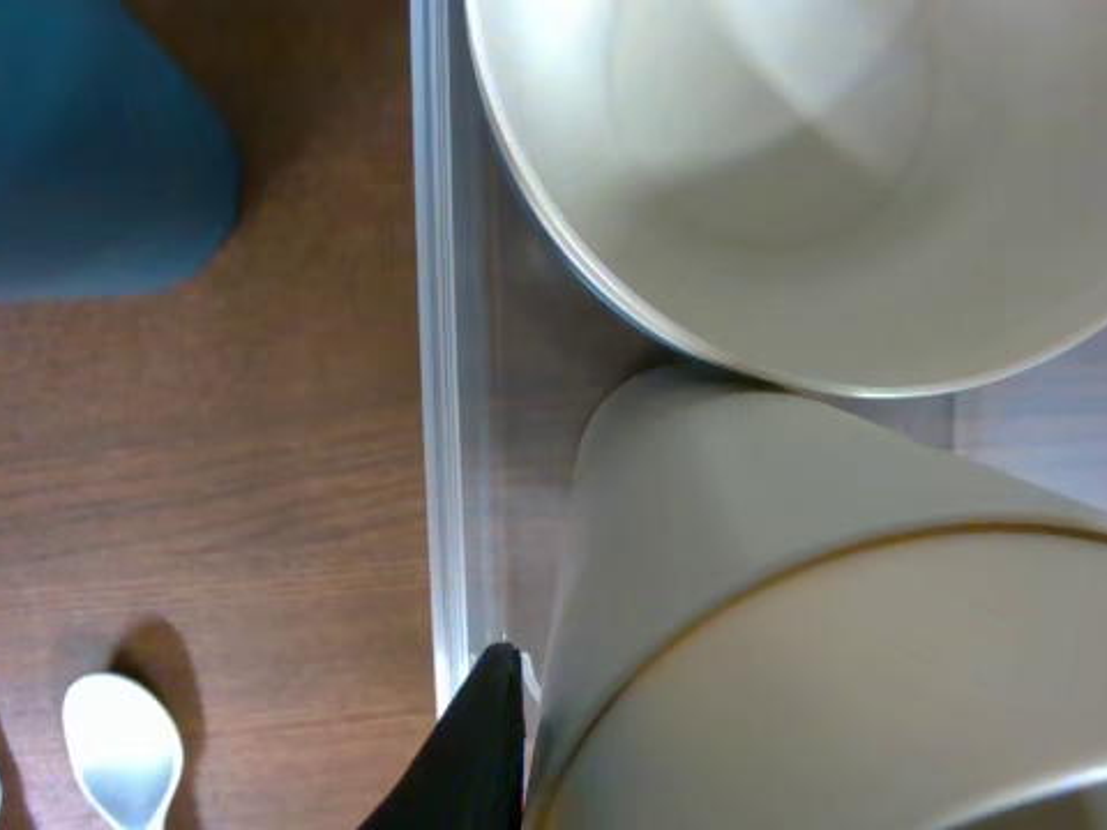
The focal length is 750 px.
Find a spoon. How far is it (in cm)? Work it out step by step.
Pixel: (125, 745)
Opposite edges: (71, 760), (180, 742)
Size in the image = √((180 − 71)² + (760 − 742)²) = 110 px
Physical size ≈ 3.3 cm
Distance = focal length × physical size ÷ size in the image = 750 × 3.3 ÷ 110 = 22.5 cm
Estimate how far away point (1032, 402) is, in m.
0.256
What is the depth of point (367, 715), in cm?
24.8
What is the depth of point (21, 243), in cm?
13.2
